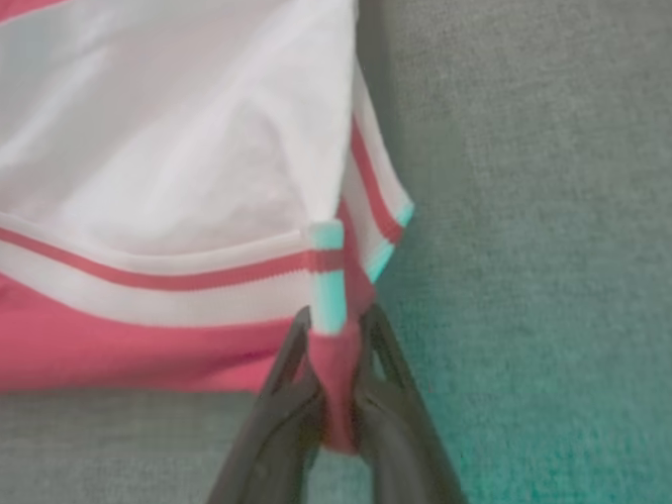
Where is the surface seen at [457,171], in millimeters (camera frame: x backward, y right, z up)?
(-138, 33, 22)

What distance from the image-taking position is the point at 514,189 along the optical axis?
0.131 metres

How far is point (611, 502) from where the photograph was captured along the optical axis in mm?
99

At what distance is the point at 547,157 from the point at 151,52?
12.1 centimetres

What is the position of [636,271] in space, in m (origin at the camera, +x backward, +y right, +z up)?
(-0.115, 0.070, -0.004)

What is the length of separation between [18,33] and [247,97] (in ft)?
0.286

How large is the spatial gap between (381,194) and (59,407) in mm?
114

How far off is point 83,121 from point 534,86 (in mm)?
134

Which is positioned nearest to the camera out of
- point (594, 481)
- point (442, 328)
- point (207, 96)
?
point (594, 481)

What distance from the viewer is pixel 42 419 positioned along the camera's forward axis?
0.145 metres

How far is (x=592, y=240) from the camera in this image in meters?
0.120

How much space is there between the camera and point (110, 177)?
0.490 ft

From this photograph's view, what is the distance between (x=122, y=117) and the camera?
155mm

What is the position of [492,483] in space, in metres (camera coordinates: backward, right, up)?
(-0.107, 0.035, -0.051)

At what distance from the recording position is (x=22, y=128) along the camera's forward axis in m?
0.157

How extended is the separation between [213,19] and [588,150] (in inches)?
4.54

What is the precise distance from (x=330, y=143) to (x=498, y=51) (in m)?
0.072

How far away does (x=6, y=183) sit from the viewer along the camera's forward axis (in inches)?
5.96

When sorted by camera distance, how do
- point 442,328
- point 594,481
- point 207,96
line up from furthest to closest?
point 207,96 > point 442,328 > point 594,481

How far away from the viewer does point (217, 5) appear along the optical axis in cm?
15.6

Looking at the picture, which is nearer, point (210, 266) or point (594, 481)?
point (594, 481)

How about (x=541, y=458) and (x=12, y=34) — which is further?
(x=12, y=34)

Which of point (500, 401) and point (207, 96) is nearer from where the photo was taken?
point (500, 401)
